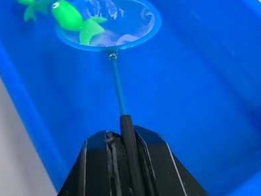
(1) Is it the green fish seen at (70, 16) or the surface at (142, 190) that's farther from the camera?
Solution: the green fish seen at (70, 16)
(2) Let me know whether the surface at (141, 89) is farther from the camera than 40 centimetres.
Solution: no
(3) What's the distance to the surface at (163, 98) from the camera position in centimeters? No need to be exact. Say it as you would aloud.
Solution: twenty-two centimetres
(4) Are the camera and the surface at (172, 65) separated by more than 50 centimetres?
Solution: no
